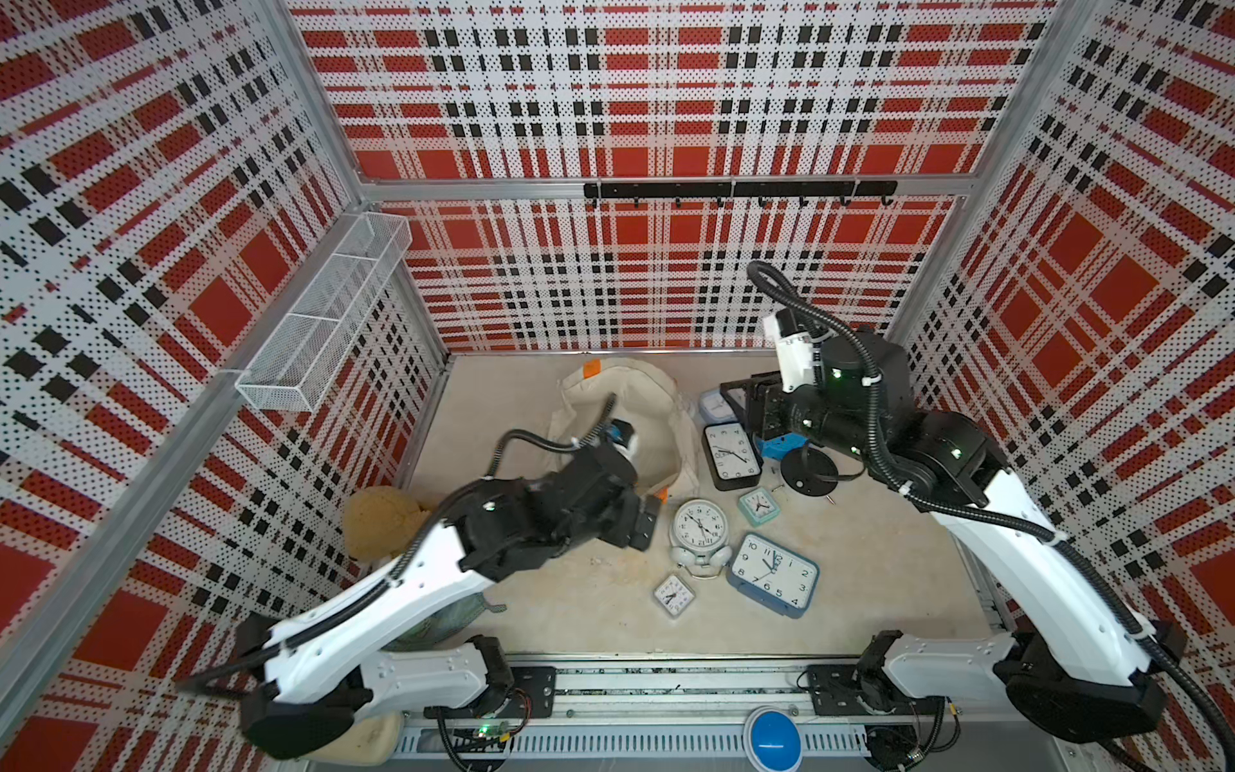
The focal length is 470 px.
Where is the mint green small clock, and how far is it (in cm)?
(759, 506), 93.2 cm
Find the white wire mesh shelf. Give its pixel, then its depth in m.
(294, 369), 0.694 m
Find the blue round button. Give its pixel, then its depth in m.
(771, 734), 0.686 m
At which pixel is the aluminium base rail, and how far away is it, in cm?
(610, 709), 73.6 cm
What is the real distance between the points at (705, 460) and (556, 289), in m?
0.538
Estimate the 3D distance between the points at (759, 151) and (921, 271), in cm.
48.9
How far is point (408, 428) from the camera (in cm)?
112.3
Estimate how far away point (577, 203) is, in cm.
96.3
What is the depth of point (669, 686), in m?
0.759
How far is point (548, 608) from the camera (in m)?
0.827
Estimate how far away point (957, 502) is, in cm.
39.1
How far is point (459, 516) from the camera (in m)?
0.431
